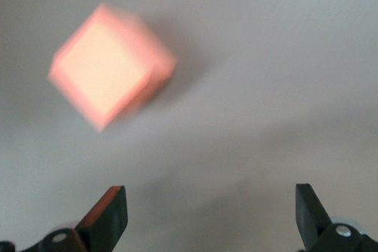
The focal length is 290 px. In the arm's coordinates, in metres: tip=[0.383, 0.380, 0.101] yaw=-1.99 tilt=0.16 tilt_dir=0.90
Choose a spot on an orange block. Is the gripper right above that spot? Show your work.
Orange block: pixel (111, 68)
Spot straight below the gripper: (236, 139)
Gap right in the image ≈ -0.078 m
Gap up in the image ≈ 0.068 m
Image right, in the arm's axes = (cos(yaw), sin(yaw)) = (cos(-1.99), sin(-1.99)) = (-0.407, -0.913)
Image up, in the arm's axes = (-sin(yaw), cos(yaw)) = (0.913, -0.407)
Move = gap right × image right + gap up × image up = -0.078 × (-0.407, -0.913) + 0.068 × (0.913, -0.407) = (0.094, 0.044) m
Goal = tip + move = (0.383, 0.380) + (0.094, 0.044) = (0.477, 0.424) m
Length of the move = √(0.094² + 0.044²) = 0.104 m
Lined up (within 0.02 m)? 0.104 ≥ 0.02, so no
